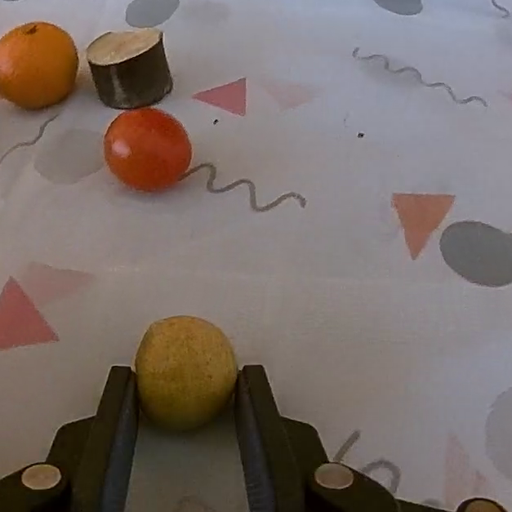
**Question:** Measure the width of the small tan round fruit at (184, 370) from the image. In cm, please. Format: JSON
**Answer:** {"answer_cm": 2.4}

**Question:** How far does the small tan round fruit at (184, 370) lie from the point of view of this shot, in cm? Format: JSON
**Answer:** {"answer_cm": 10.9}

